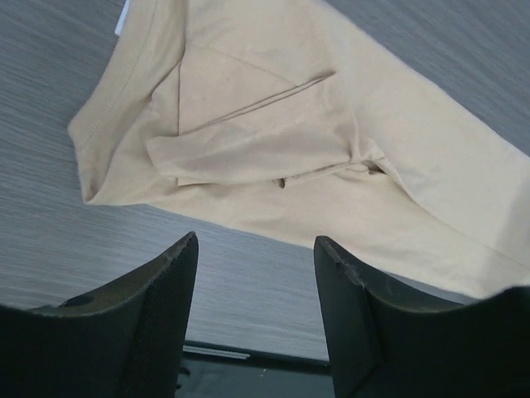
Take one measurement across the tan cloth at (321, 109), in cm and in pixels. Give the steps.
Actual size: about 21.8 cm
Endpoints: (290, 242), (344, 17)
Size in the image = sqrt((344 - 290)^2 + (242 - 17)^2) = 231 px
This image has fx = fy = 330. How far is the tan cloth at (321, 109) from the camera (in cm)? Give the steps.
Depth = focal length * actual size / size in the image = 330 * 21.8 / 231 = 31.1 cm
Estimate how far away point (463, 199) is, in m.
0.400
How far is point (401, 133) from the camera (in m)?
0.343
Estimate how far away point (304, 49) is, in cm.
28.8
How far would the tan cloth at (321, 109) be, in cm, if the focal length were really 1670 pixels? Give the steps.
Depth = focal length * actual size / size in the image = 1670 * 21.8 / 231 = 157.6 cm
